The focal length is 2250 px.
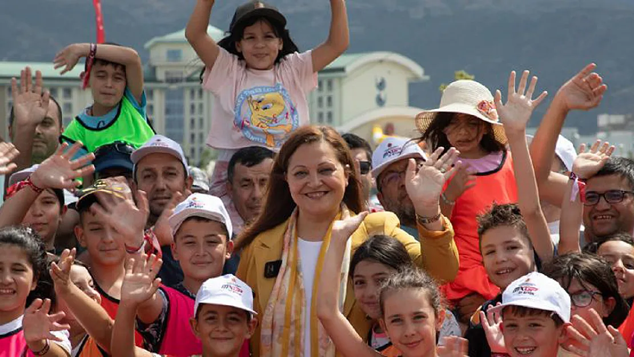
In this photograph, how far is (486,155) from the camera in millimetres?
13555

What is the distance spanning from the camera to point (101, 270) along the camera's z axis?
12.3 m

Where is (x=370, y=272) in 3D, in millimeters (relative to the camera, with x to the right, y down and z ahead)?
(263, 464, 11086)

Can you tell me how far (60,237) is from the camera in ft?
44.6

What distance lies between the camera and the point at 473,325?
11375 millimetres

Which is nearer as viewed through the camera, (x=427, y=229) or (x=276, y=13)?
(x=427, y=229)

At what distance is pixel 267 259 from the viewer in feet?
37.4

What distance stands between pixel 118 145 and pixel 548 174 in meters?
3.12

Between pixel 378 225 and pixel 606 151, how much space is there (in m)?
2.13

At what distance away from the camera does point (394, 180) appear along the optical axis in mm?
13641

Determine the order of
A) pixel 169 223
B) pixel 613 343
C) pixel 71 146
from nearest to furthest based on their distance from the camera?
pixel 613 343 → pixel 169 223 → pixel 71 146

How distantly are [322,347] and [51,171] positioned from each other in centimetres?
238

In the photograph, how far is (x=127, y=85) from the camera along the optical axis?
15781 millimetres

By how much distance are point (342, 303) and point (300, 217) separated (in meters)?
0.71

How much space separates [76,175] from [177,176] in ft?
4.71

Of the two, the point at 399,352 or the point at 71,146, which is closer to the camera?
the point at 399,352

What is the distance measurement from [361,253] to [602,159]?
2.20 meters

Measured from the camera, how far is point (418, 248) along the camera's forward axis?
11.3m

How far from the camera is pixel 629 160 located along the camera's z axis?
13789mm

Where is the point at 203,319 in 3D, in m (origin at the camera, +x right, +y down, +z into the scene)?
(-0.56, 0.69, 10.98)

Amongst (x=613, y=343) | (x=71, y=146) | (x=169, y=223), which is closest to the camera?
(x=613, y=343)

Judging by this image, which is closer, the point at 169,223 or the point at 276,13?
the point at 169,223

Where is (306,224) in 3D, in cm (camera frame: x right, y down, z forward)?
(-5, 23, 1157)
